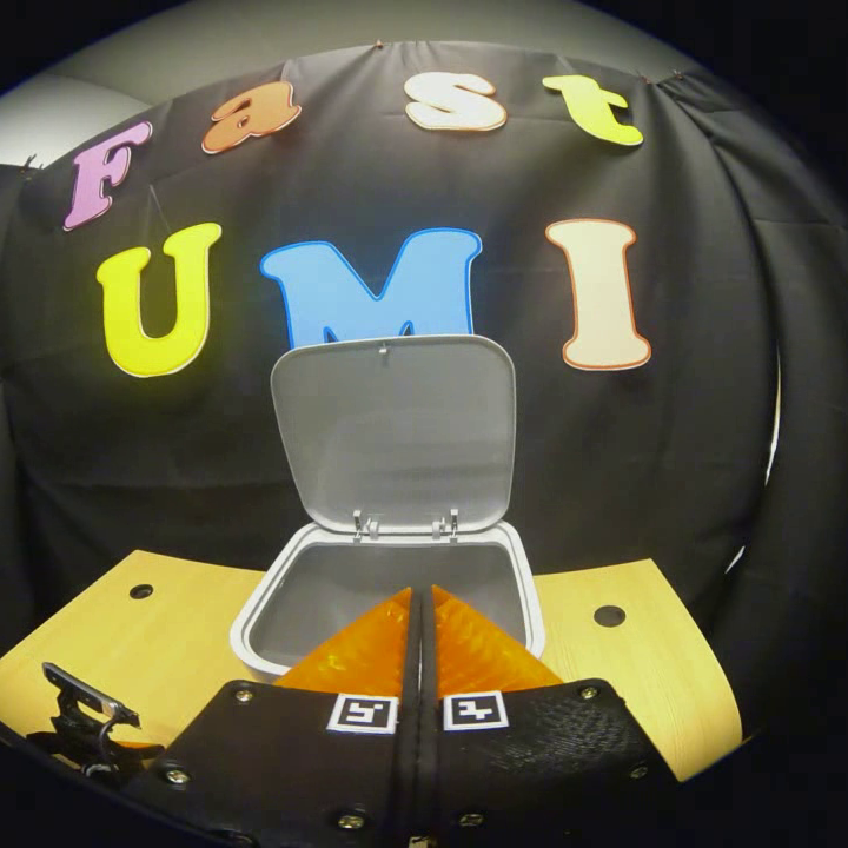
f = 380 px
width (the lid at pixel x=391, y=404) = 0.193 meters
